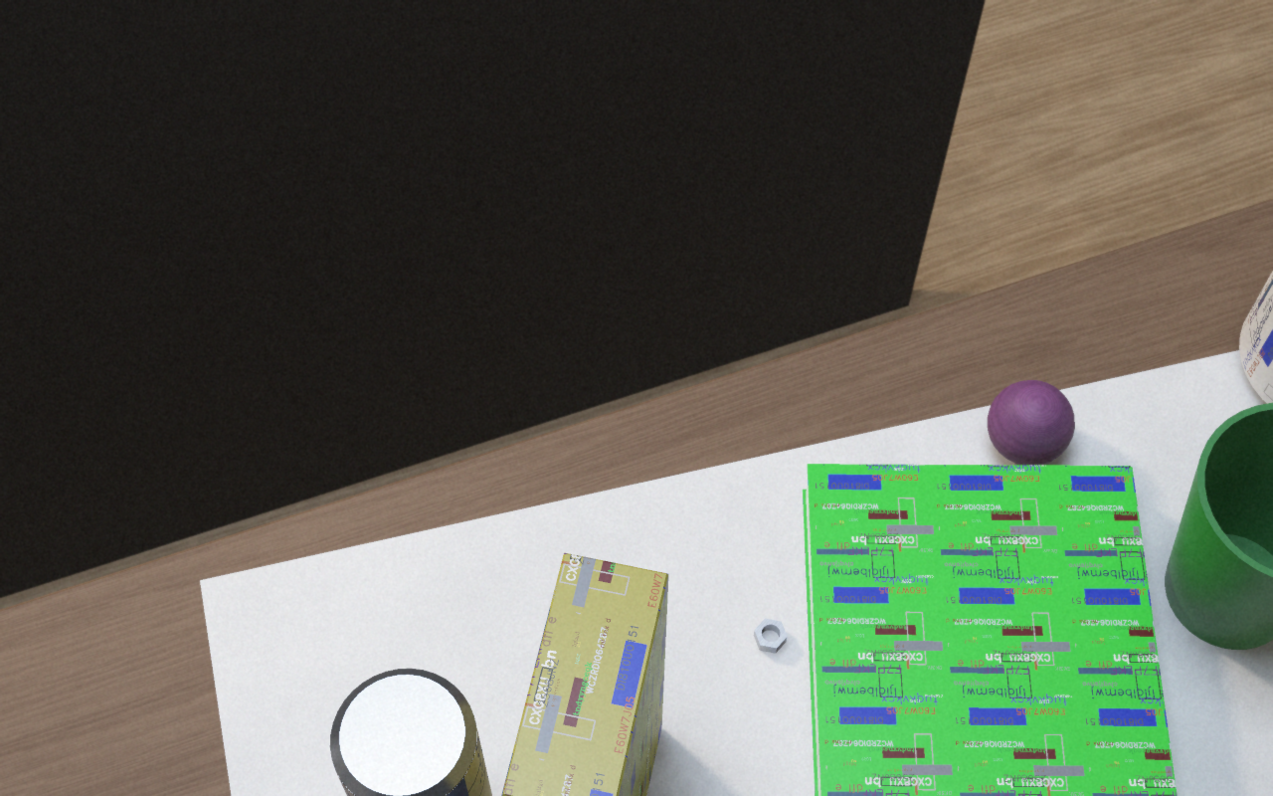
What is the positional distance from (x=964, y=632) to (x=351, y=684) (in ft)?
0.880

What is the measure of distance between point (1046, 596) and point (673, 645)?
0.165 m

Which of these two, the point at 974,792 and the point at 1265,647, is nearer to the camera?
the point at 974,792

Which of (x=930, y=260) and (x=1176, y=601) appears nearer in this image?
(x=1176, y=601)

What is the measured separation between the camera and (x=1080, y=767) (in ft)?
2.529

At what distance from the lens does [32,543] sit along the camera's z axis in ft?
4.943

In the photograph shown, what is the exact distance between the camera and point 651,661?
2.157ft

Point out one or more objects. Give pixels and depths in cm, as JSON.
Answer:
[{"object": "ball", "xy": [1030, 423], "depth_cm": 83.7}]

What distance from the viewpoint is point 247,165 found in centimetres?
119.8

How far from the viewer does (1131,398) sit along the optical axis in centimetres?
88.6

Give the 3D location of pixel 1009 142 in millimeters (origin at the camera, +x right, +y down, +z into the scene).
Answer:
(361, -247, 1793)

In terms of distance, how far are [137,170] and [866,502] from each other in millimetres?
567

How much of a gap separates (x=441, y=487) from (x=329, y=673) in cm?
10.2

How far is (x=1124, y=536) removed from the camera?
821 mm

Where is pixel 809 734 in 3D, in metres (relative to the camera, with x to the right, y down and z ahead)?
(0.075, 0.146, 0.805)

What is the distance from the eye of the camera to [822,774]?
76.9 centimetres

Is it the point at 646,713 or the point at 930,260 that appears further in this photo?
the point at 930,260

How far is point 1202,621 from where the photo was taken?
31.86 inches
